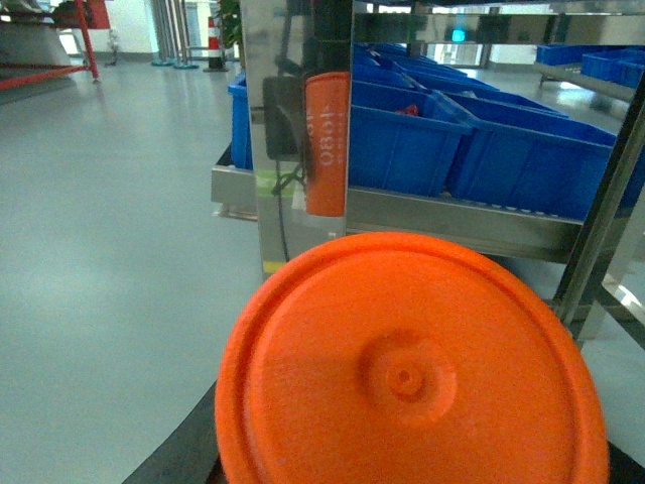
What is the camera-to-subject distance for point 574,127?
3.710 feet

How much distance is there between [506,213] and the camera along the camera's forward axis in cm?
85.6

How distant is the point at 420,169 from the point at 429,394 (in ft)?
2.692

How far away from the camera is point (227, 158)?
85.9cm

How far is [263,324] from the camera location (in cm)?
7.2

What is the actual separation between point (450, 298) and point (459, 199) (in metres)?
0.877

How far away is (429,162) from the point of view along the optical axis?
0.841m

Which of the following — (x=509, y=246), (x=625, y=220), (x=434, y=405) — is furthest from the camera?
(x=509, y=246)

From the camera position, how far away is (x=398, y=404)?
0.073 m

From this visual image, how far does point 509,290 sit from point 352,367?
0.101ft

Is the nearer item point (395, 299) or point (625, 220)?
point (395, 299)

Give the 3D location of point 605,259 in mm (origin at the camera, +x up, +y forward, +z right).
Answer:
(-16, 783, 538)

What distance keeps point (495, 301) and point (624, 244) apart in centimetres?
86.7

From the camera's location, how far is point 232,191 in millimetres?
815

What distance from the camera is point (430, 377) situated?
0.073 m

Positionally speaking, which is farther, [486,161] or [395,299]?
[486,161]

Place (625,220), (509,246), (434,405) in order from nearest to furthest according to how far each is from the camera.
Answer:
(434,405) < (625,220) < (509,246)

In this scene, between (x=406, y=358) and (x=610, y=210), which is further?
(x=610, y=210)

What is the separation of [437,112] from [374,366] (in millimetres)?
999

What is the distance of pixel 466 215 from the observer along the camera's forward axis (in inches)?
33.69

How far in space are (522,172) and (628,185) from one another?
0.192 metres

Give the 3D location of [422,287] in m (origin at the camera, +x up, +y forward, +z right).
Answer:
(-0.006, 0.072, 0.017)

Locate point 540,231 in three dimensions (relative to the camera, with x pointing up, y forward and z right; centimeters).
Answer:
(4.4, 88.2, 46.2)
